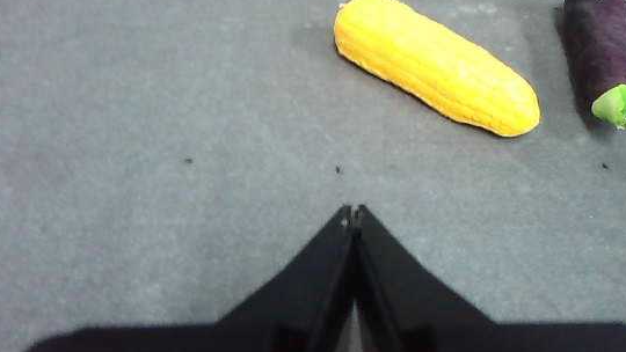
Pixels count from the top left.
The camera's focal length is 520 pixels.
Laterally, the yellow corn cob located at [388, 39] lies away from the gripper tips by 2.1 cm to the right.
The eggplant is located 26.2 cm from the end effector's fingertips.
Looking through the camera, the yellow corn cob is about 30.0 cm away.
